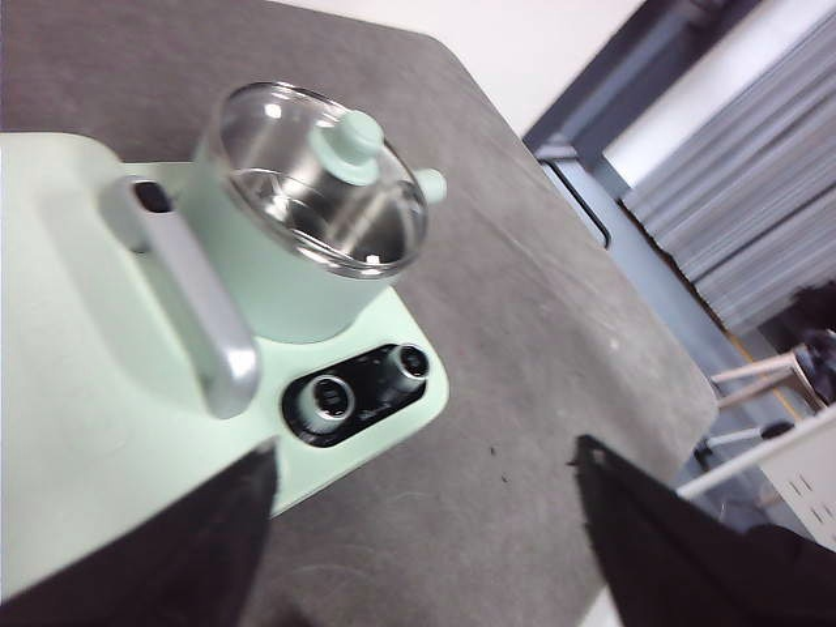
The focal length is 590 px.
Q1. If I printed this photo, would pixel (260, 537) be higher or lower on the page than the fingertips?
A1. lower

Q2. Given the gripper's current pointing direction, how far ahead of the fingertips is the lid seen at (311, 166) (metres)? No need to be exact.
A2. 0.27 metres

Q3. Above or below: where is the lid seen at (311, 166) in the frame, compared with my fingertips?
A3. above

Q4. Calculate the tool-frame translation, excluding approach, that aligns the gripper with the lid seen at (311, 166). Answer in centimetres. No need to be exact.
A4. left by 7 centimetres; up by 3 centimetres

